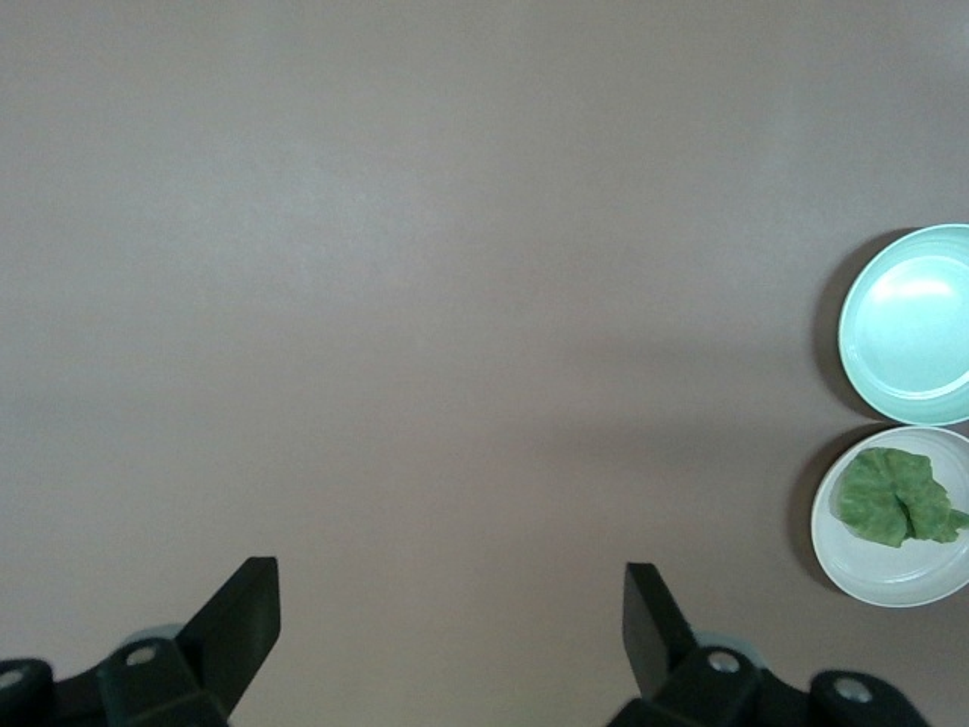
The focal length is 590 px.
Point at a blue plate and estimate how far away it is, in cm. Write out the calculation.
Location: (903, 332)
Edges: (903, 238), (903, 421)
Size in pixels = 421 - 238 = 183 px
Real size ~ 18.4 cm
Distance from the camera = focal length * real size / size in pixels = 590 * 18.4 / 183 = 59.3 cm
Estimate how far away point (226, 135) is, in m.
0.569
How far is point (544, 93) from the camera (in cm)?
56.4
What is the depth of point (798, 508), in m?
0.623
